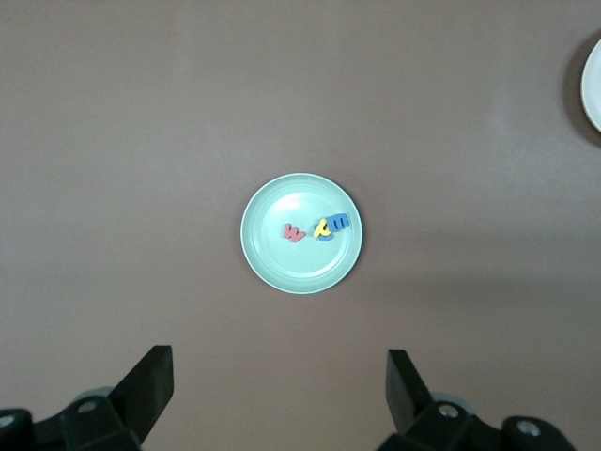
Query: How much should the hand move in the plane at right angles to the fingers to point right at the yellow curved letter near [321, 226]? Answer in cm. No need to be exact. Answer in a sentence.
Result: Aligning the claw with the yellow curved letter near [321, 226] in the tool frame takes 4 cm to the right and 3 cm up.
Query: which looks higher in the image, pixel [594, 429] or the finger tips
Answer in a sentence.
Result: The finger tips are higher in the image.
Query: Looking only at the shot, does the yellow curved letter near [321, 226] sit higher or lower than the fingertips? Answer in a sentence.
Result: The yellow curved letter near [321, 226] is higher in the shot.
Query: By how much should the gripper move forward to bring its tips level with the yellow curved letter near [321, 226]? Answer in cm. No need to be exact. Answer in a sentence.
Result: In the pointing direction, the distance still to close between the jaws and the yellow curved letter near [321, 226] is 44 cm.
